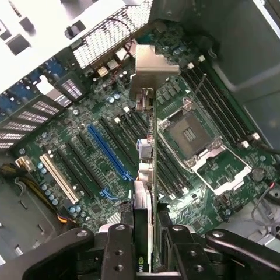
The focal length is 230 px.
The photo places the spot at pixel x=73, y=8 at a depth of 36 cm.
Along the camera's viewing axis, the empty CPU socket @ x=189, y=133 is 36 cm out.
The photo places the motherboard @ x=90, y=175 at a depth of 34 cm.
